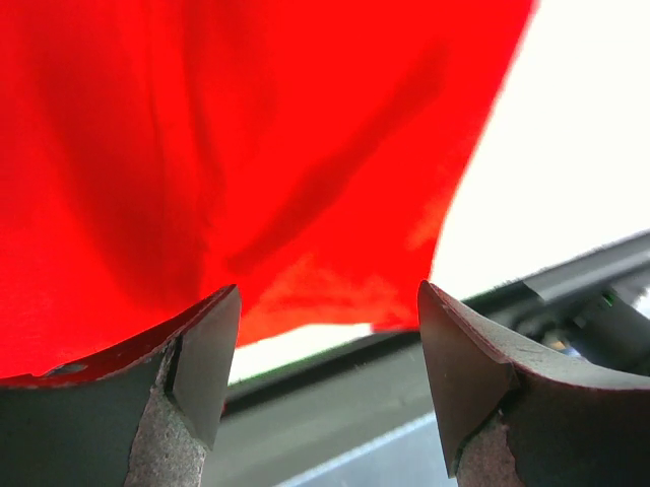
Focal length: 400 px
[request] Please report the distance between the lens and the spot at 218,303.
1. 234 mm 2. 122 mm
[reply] 2. 122 mm
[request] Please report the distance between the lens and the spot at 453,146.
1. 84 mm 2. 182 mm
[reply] 2. 182 mm
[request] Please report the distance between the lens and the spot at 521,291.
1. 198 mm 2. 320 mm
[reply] 2. 320 mm
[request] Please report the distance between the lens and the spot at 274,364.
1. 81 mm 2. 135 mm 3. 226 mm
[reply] 3. 226 mm
